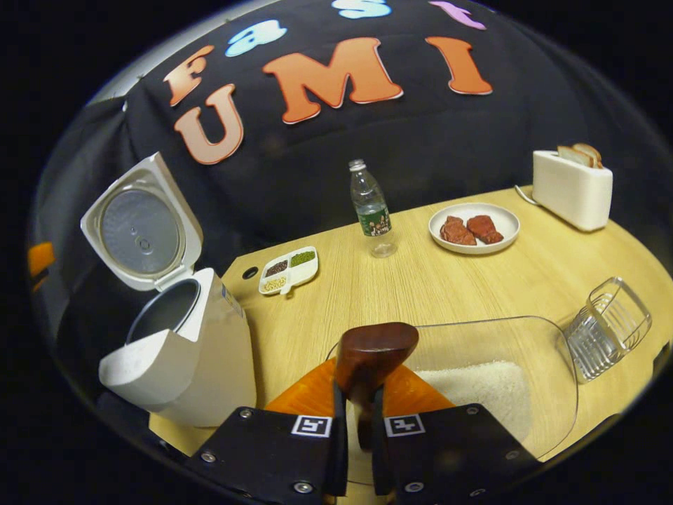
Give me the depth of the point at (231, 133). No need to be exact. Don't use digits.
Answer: Fifty-nine centimetres
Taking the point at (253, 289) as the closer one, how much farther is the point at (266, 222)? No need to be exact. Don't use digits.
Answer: Twenty-one centimetres
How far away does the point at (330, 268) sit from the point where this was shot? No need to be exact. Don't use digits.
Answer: Fifty-three centimetres
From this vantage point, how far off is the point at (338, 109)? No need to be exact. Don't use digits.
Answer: Fifty-three centimetres
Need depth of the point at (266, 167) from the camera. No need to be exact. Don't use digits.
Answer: Sixty-six centimetres
